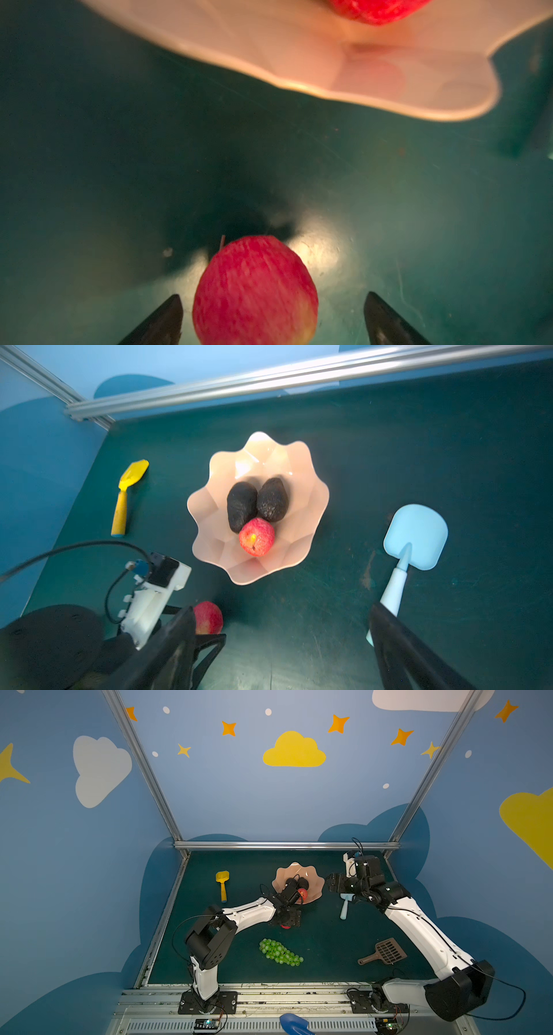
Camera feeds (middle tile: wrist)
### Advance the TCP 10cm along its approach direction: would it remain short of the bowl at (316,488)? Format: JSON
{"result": true}

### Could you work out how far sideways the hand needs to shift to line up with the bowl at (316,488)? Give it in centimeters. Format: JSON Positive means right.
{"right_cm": 6.3}

